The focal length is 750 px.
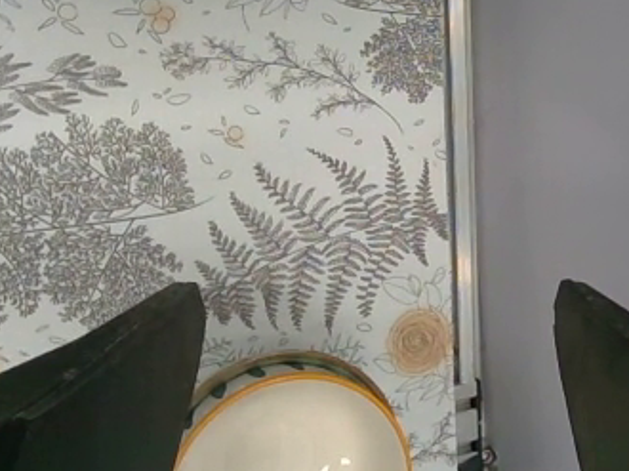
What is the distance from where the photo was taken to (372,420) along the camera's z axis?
340 millimetres

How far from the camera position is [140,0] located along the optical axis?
35.5cm

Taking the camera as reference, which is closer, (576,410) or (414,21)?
(576,410)

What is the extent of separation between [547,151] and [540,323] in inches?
3.98

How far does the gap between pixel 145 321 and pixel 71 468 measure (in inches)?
1.24

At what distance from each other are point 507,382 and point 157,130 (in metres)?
0.264

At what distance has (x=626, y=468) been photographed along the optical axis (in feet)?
0.339

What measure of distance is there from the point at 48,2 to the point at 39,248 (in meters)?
0.112

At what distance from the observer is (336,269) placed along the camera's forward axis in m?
0.410

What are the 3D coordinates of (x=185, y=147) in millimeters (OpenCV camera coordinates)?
(-62, -43, 374)

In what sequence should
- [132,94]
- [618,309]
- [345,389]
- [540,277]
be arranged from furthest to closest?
1. [540,277]
2. [132,94]
3. [345,389]
4. [618,309]

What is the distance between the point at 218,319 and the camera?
15.52 inches

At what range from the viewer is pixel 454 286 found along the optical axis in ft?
1.449

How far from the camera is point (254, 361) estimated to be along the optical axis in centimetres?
33.5

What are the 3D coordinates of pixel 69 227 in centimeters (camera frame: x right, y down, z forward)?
(-11.4, -0.4, 36.4)

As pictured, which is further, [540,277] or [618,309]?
[540,277]

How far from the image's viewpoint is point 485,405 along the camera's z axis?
1.581 feet

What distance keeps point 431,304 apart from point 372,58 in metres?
0.144

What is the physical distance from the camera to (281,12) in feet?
1.233

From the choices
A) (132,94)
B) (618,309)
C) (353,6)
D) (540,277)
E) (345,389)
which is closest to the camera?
(618,309)

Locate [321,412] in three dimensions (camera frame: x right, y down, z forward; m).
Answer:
(0.004, 0.080, 0.346)

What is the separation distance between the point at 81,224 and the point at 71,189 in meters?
0.017

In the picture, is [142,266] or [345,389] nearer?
[345,389]
